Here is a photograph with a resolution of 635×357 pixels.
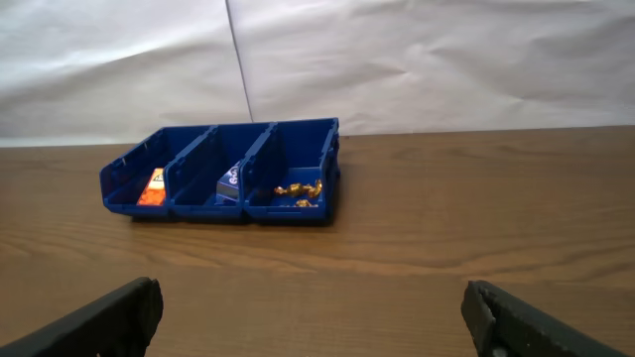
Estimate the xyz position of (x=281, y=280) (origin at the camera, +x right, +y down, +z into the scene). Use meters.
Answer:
(-0.035, 0.099, 0.326)

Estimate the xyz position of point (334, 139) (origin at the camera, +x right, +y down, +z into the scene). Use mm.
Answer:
(25, -55, 421)

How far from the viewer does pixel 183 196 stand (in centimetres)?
41.6

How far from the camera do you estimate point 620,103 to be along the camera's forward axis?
1.634 ft

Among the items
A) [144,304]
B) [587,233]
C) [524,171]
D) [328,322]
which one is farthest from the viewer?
[524,171]

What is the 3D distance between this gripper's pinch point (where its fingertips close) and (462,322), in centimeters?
21.9

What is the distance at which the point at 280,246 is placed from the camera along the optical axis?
14.58 inches

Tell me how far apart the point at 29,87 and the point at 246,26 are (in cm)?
53.8

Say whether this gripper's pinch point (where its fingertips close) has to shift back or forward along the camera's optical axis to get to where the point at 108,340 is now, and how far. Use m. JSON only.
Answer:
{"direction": "back", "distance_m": 0.024}

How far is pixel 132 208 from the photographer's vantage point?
41.9cm

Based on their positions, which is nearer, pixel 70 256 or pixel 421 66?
pixel 70 256

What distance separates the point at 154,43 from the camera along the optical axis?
1.942 feet

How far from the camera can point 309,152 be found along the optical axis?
1.642ft

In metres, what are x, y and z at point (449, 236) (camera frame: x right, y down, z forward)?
(0.145, 0.059, 0.350)

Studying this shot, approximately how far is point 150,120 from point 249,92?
241 mm

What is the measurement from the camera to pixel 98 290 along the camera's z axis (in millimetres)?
345

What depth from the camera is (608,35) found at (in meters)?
0.46

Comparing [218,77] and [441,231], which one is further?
[218,77]

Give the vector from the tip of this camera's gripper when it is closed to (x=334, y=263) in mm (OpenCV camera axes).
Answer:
(20, 54, 238)

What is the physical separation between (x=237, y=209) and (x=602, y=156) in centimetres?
50.1

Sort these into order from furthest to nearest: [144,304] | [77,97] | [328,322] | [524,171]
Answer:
[77,97] → [524,171] → [328,322] → [144,304]

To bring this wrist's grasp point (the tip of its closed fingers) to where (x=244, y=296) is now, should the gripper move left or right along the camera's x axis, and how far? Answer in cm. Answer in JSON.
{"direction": "left", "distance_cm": 6.9}

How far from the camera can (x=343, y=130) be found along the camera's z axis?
0.61 meters

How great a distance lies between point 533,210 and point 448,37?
287mm

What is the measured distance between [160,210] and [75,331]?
1.232 ft

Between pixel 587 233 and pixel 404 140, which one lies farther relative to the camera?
pixel 404 140

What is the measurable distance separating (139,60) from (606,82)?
79.0cm
